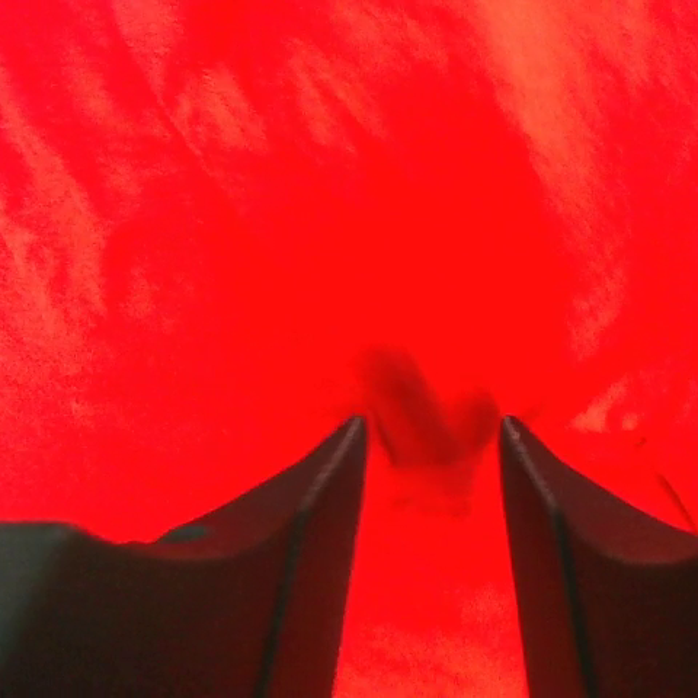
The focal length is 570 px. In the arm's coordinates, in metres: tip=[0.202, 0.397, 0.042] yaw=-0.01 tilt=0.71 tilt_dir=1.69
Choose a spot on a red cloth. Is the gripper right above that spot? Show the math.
Red cloth: at (602, 221)
Spot straight below the gripper: (437, 414)
Gap right in the image ≈ 0.044 m
Gap up in the image ≈ 0.052 m
Image right, in the arm's axes = (cos(yaw), sin(yaw)) = (cos(-0.01), sin(-0.01)) = (1.000, -0.010)
Image up, in the arm's axes = (-sin(yaw), cos(yaw)) = (0.010, 1.000)
Move = gap right × image right + gap up × image up = 0.044 × (1.000, -0.010) + 0.052 × (0.010, 1.000) = (0.045, 0.052) m
Target = tip + move = (0.202, 0.397) + (0.045, 0.052) = (0.247, 0.449) m
Distance to move = √(0.045² + 0.052²) = 0.069 m
Lined up (within 0.02 m)? 0.069 ≥ 0.02, so no
